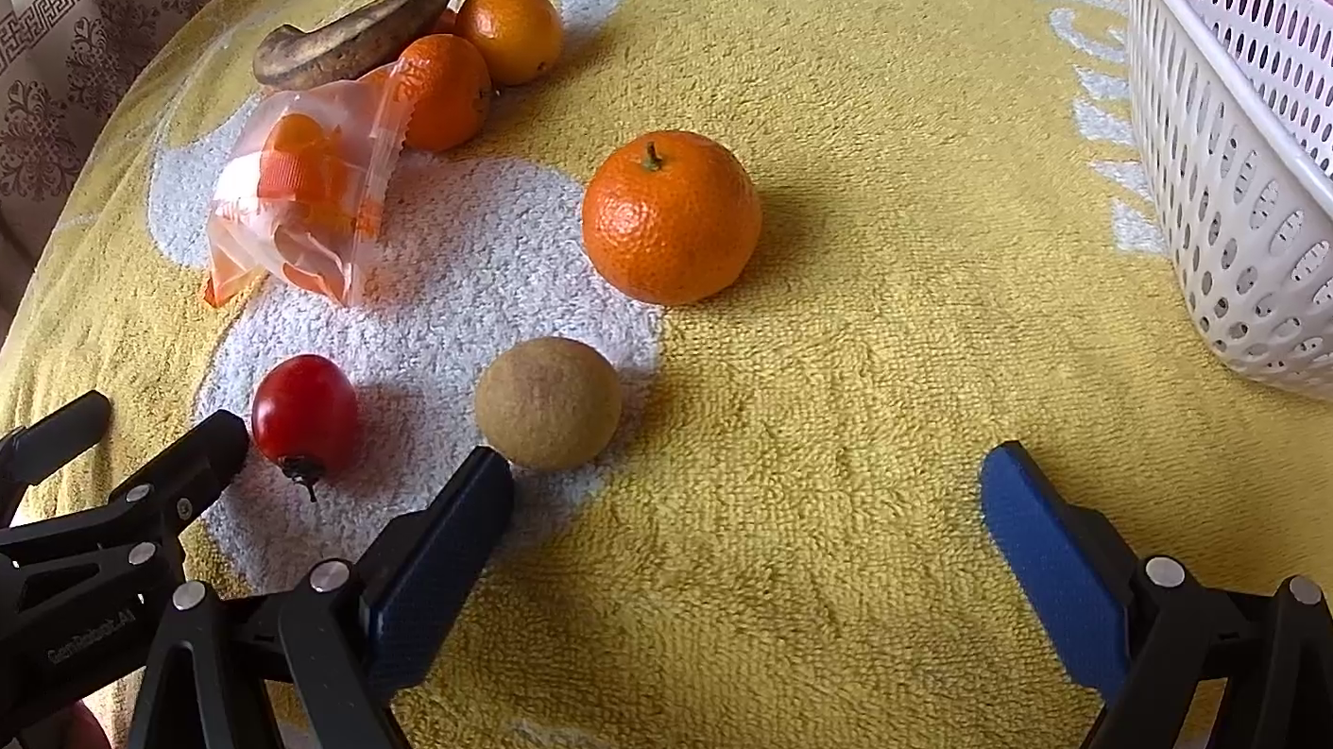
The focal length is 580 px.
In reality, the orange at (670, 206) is 0.038 m wide.
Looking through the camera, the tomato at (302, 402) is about 0.100 m away.
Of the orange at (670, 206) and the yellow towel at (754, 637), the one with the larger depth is the orange.
